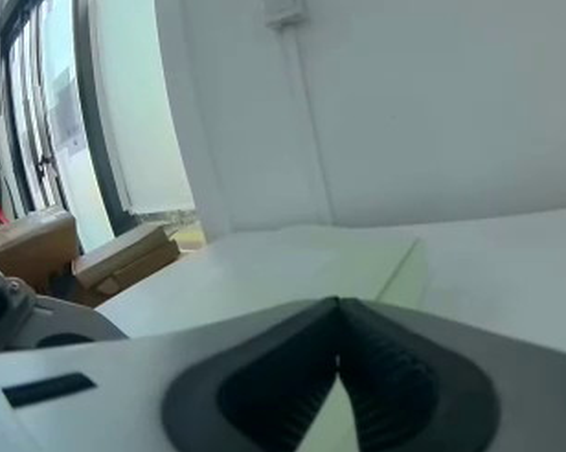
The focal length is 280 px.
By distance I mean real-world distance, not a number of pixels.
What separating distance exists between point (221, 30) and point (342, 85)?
341 millimetres

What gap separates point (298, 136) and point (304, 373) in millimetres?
547

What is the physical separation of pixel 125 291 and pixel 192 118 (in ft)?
1.403

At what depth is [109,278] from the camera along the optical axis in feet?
2.192

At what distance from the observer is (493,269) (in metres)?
0.313

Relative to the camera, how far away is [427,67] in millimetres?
411

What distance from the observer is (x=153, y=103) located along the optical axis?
1.224 metres

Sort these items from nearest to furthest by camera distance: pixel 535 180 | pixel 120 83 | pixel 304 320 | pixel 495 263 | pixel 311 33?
pixel 304 320
pixel 495 263
pixel 535 180
pixel 311 33
pixel 120 83

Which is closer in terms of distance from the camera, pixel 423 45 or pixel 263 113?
pixel 423 45

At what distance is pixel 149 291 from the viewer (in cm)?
54.1

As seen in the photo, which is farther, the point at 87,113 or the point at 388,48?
the point at 87,113

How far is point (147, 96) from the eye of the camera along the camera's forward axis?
1.227 m

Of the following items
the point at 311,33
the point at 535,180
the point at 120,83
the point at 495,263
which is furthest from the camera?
the point at 120,83

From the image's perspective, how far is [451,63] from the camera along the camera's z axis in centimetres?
38.8

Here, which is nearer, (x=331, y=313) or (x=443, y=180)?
(x=331, y=313)

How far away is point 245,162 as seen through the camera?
67.0 centimetres

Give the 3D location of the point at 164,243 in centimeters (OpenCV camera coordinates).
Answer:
(-32.5, 5.5, 77.3)

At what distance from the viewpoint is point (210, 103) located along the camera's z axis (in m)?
0.652

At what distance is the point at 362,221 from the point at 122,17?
1.601 meters

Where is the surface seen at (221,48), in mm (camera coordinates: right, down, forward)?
(-166, -415, 585)

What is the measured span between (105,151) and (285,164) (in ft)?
4.387

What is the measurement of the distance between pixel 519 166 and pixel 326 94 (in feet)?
1.378

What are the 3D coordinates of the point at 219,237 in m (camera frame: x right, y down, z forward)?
(-0.169, 0.034, 0.764)
